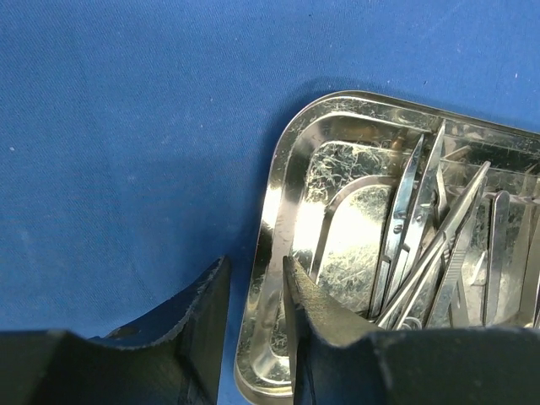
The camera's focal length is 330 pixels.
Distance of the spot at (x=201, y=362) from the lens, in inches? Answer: approx. 3.2 in
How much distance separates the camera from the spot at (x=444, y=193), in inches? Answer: approx. 6.9 in
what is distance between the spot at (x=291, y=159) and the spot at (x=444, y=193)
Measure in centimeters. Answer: approx. 9.1 cm
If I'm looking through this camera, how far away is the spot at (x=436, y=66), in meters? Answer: approx. 0.153 m
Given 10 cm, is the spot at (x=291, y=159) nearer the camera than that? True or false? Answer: false
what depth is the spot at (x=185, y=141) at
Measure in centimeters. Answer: approx. 13.2 cm
